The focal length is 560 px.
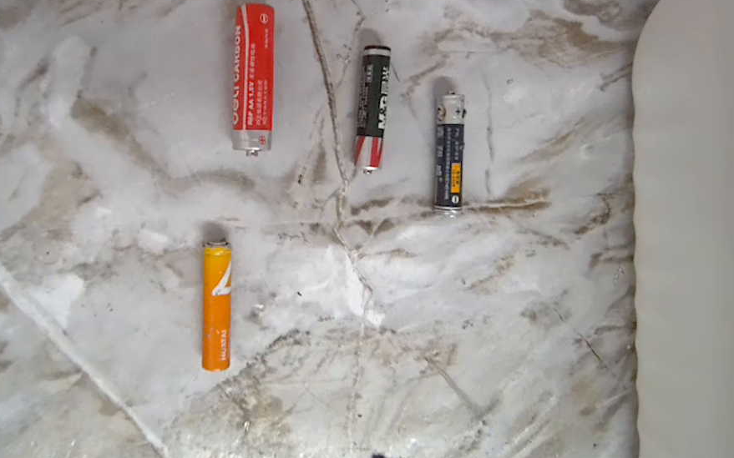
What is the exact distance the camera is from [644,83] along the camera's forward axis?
230mm

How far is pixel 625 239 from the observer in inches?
9.71

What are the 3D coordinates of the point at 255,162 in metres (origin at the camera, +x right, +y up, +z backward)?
(-0.043, 0.023, -0.203)

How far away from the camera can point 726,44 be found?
0.183 metres

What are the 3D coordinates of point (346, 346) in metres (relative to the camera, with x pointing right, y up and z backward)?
(-0.010, -0.042, -0.222)

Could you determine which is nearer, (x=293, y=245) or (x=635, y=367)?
(x=293, y=245)

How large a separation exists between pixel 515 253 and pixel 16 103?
19.4 cm

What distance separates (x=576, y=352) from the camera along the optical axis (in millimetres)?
247

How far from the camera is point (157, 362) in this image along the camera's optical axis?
8.00 inches

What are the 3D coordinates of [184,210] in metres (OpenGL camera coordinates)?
(-0.068, 0.006, -0.199)

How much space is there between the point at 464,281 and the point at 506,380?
4.2 centimetres

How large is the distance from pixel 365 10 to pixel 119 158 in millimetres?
104

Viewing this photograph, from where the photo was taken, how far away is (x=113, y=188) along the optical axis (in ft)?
0.625

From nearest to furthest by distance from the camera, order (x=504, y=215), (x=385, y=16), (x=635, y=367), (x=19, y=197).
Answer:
(x=19, y=197)
(x=385, y=16)
(x=504, y=215)
(x=635, y=367)

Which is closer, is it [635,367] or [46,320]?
[46,320]

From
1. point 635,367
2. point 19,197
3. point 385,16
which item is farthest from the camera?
point 635,367

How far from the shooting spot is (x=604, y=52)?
234 mm

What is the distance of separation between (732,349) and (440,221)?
9.4cm

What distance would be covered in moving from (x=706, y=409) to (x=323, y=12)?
18.0 cm

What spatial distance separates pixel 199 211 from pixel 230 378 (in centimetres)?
6.0

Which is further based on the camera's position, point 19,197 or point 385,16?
point 385,16

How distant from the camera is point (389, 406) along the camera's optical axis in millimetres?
229

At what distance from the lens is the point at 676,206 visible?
0.217m
